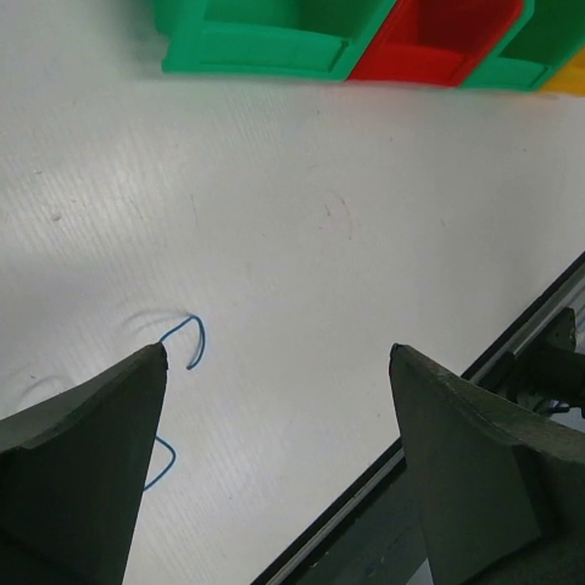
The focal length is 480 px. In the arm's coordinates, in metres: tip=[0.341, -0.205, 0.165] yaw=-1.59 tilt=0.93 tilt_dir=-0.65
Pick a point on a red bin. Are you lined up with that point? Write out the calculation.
Red bin: at (467, 31)
Where the gripper would land, going straight down: (114, 294)
Gap right in the image ≈ 0.246 m
Gap up in the image ≈ 0.173 m
Image right, in the arm's axes = (cos(yaw), sin(yaw)) = (cos(-1.59), sin(-1.59)) = (-0.019, -1.000)
Image up, in the arm's axes = (-sin(yaw), cos(yaw)) = (1.000, -0.019)
Move = gap right × image right + gap up × image up = 0.246 × (-0.019, -1.000) + 0.173 × (1.000, -0.019) = (0.168, -0.249) m
New position = tip + move = (0.341, -0.205) + (0.168, -0.249) = (0.509, -0.454) m
Distance to move = √(0.168² + (-0.249)²) = 0.300 m
Lined up (within 0.02 m)? 0.300 ≥ 0.02, so no
